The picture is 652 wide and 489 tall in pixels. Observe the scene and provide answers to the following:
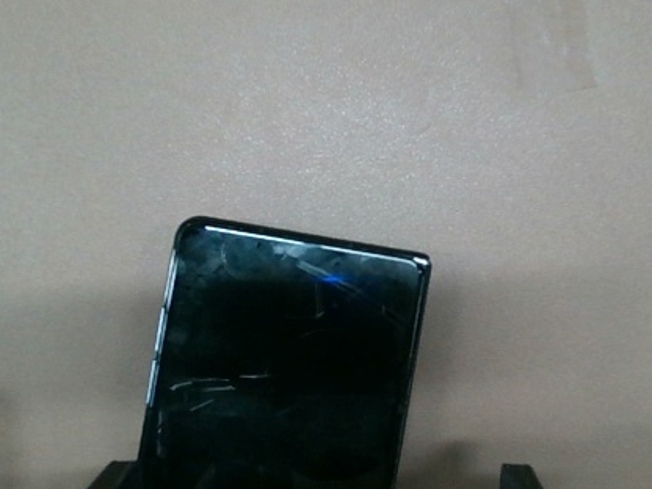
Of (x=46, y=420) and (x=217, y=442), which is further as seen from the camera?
(x=46, y=420)

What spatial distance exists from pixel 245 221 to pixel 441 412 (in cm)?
8.0

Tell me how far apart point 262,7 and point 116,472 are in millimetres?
129

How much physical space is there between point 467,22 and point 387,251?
0.072 metres

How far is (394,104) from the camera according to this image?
17.6 cm

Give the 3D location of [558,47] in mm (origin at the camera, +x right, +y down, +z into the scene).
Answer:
(68, -58, 174)

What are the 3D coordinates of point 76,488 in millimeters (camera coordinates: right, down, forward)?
(-73, 71, 180)

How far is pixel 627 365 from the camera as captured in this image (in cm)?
17.6

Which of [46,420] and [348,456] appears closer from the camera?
[348,456]

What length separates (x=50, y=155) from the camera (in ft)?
0.584

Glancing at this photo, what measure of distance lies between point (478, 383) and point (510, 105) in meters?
0.082

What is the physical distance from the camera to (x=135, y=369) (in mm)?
179

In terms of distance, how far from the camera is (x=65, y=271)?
179 mm

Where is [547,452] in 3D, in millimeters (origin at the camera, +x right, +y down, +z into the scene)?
(66, 62, 177)

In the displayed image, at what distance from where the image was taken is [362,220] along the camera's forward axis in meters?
0.177

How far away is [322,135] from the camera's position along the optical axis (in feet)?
0.578

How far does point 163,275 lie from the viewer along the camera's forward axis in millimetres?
178

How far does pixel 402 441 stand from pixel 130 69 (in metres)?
0.129

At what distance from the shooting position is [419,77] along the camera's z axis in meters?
0.175

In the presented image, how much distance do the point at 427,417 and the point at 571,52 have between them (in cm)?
11.6
